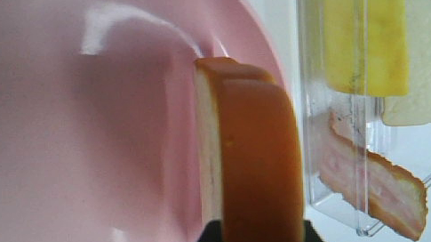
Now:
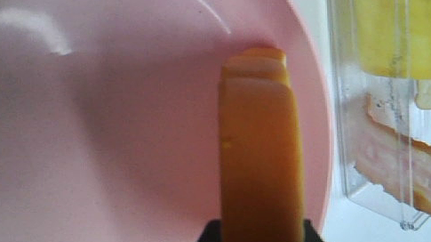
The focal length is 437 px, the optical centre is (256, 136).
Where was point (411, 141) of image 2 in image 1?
[366, 152]
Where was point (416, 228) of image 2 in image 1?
[370, 234]
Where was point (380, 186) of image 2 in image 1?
[340, 194]
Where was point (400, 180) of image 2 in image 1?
[357, 189]
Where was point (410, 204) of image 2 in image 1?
[365, 211]
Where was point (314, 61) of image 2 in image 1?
[277, 76]
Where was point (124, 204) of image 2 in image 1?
[96, 196]
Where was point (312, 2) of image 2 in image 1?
[283, 22]
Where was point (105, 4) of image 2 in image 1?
[87, 17]
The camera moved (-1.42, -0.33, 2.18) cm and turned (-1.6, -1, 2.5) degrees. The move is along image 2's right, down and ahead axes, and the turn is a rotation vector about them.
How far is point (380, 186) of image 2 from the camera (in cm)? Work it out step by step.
In image 1: (340, 194)
Lens distortion: small
With the camera's turn undone = (340, 194) rotated by (1.6, 1, -2.5) degrees = (350, 178)
Disparity in x = 350 - 380 = -30 px
Pixels from centre = 350 - 256 = 94 px
Depth = (focal length * move right - pixels from centre * move ahead) / disparity = (437 * (-1.42) - 94 * 2.18) / (-30) = (-620.54 - 204.92) / (-30) = -825.46 / (-30) = 27.5 cm
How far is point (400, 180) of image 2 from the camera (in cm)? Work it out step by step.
In image 1: (357, 189)
Lens distortion: small
With the camera's turn undone = (357, 189) rotated by (1.6, 1, -2.5) degrees = (367, 172)
Disparity in x = 367 - 400 = -33 px
Pixels from centre = 367 - 256 = 111 px
Depth = (focal length * move right - pixels from centre * move ahead) / disparity = (437 * (-1.42) - 111 * 2.18) / (-33) = (-620.54 - 241.98) / (-33) = -862.52 / (-33) = 26.1 cm
